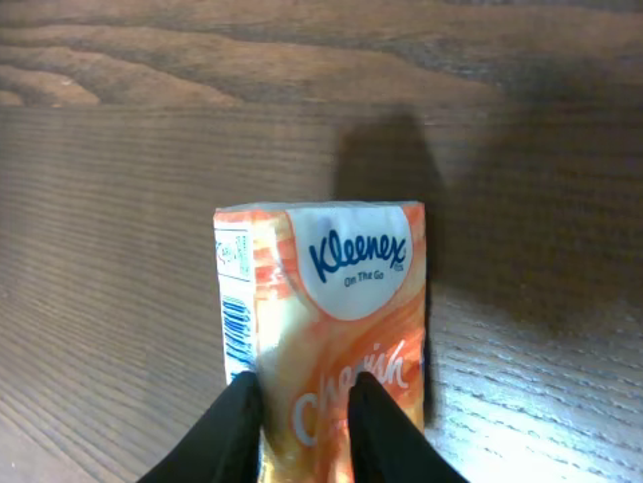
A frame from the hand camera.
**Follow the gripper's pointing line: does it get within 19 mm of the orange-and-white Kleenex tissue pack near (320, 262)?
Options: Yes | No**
No

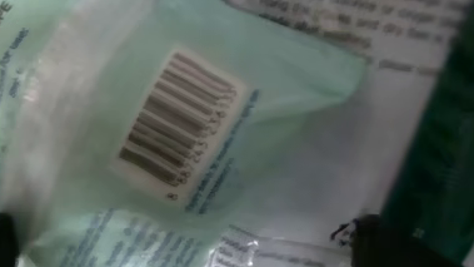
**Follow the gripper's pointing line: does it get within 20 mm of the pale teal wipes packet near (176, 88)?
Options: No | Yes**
No

